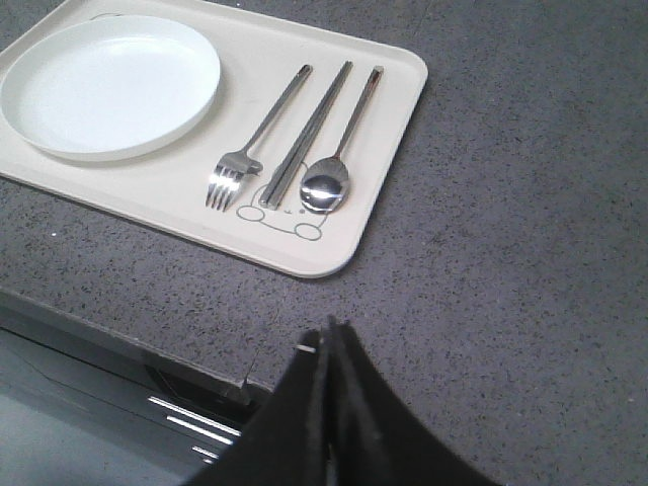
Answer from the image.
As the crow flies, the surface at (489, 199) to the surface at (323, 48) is 0.23 m.
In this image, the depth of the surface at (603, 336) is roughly 0.32 m.
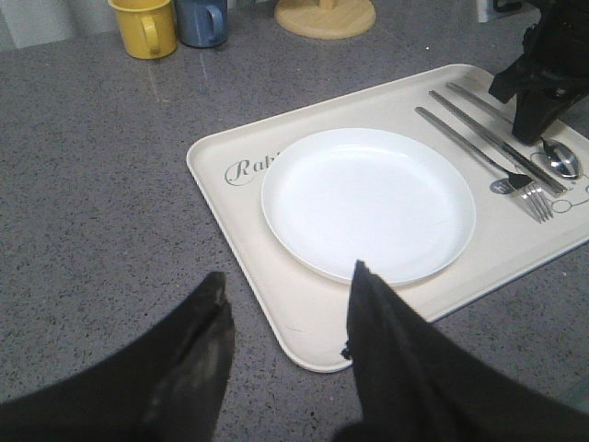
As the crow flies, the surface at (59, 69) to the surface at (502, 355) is 0.57 m.
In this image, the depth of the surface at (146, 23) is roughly 0.53 m.
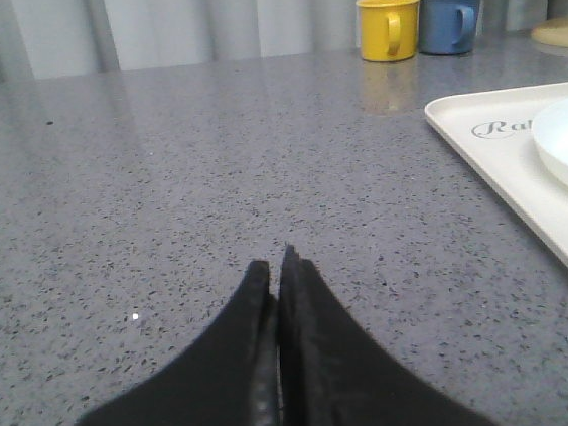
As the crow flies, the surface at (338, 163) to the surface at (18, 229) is 0.21 m.
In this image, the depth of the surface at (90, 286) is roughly 0.25 m.
